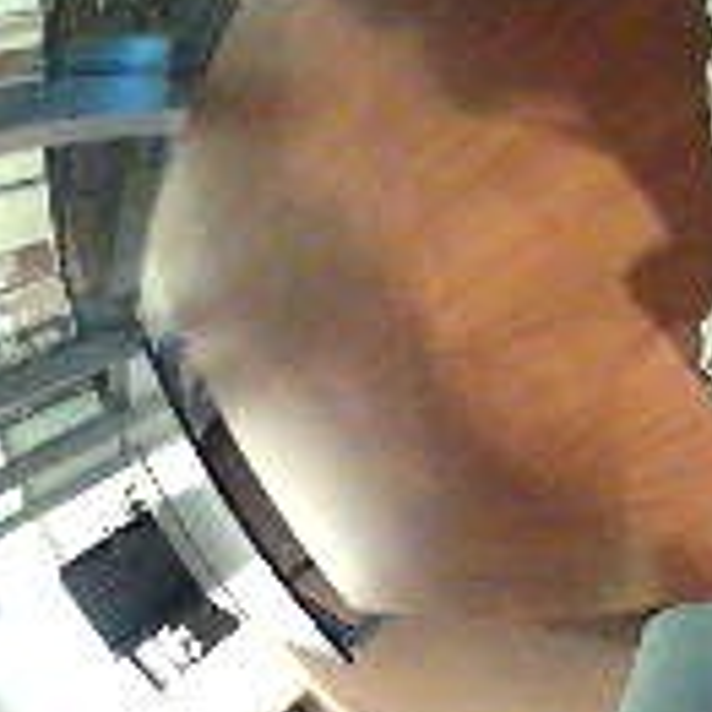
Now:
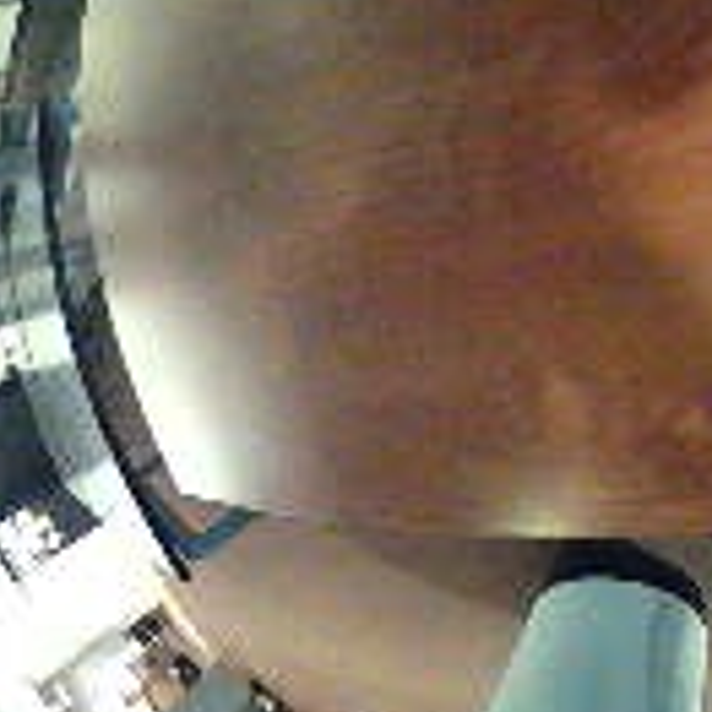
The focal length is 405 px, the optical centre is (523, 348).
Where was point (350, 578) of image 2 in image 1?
[485, 641]
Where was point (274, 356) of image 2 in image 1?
[405, 550]
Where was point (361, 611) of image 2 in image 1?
[500, 668]
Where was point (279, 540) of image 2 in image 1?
[423, 624]
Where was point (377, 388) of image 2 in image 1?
[458, 565]
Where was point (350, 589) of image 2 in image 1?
[487, 650]
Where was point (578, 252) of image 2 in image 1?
[516, 522]
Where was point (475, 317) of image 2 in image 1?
[488, 542]
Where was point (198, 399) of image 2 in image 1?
[363, 565]
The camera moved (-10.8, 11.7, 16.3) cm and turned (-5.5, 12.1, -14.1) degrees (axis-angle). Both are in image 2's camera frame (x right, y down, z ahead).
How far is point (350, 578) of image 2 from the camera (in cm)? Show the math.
In image 1: (485, 641)
Lens distortion: too large to triangulate
Estimated depth ≈ 145.8 cm
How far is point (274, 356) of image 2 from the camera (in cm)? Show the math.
In image 1: (405, 550)
Lens distortion: too large to triangulate
Estimated depth ≈ 17.9 cm
